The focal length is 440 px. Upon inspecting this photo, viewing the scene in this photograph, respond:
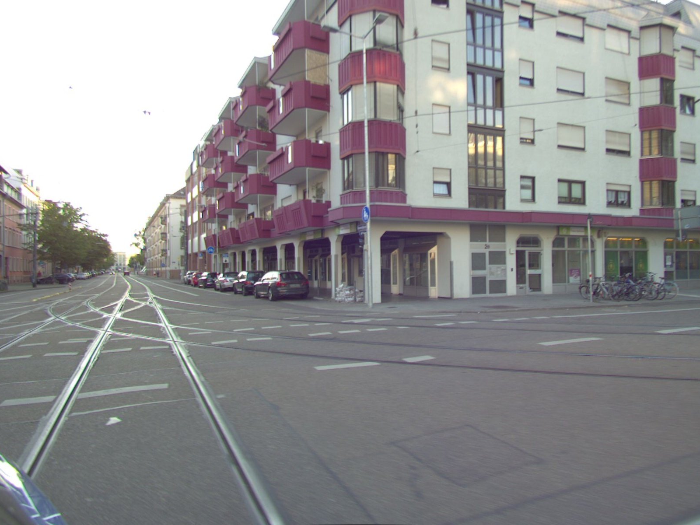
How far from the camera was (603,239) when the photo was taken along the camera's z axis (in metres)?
22.7

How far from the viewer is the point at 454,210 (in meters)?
18.3

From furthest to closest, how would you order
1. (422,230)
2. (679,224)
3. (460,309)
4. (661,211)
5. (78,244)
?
(78,244), (661,211), (679,224), (422,230), (460,309)

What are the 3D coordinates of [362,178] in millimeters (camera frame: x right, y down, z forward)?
(509, -3316, 17715)

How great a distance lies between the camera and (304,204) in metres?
20.5

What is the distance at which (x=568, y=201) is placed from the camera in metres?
22.2

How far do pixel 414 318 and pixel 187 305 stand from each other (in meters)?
11.1

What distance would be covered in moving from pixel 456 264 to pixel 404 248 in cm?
382

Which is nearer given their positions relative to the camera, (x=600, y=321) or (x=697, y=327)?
(x=697, y=327)

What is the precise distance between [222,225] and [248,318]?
29.1 metres

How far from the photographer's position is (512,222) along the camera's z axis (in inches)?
763

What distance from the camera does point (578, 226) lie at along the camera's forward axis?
2201cm

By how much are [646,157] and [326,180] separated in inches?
698

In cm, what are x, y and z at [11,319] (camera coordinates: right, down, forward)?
(-1142, 185, 1509)

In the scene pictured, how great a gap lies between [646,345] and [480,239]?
40.2 ft

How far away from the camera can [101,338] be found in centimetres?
1030

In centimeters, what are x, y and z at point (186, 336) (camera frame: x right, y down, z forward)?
(-382, 168, 1037)

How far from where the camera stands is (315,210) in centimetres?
2061

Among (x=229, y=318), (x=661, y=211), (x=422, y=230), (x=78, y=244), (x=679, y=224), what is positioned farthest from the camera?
(x=78, y=244)

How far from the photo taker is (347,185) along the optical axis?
18.2 metres

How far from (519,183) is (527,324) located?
1169 centimetres

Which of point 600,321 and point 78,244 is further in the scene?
point 78,244
